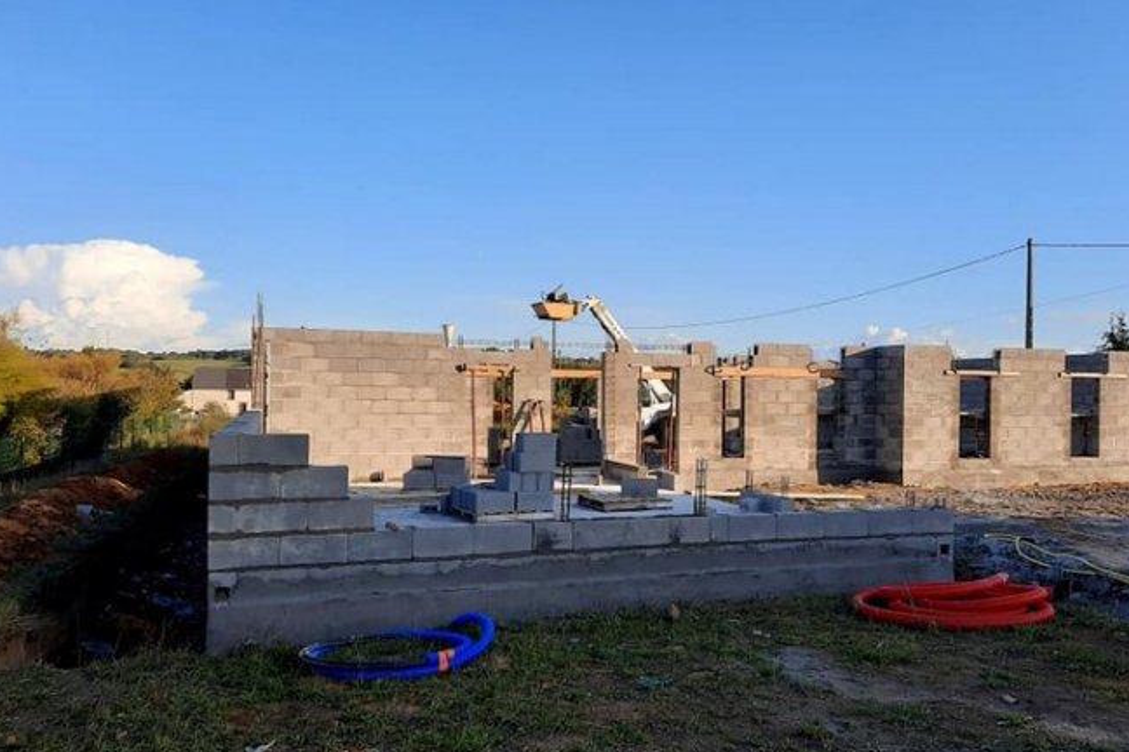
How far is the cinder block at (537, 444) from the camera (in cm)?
664.1
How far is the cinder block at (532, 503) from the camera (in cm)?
652.3
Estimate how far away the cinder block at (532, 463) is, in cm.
662.9
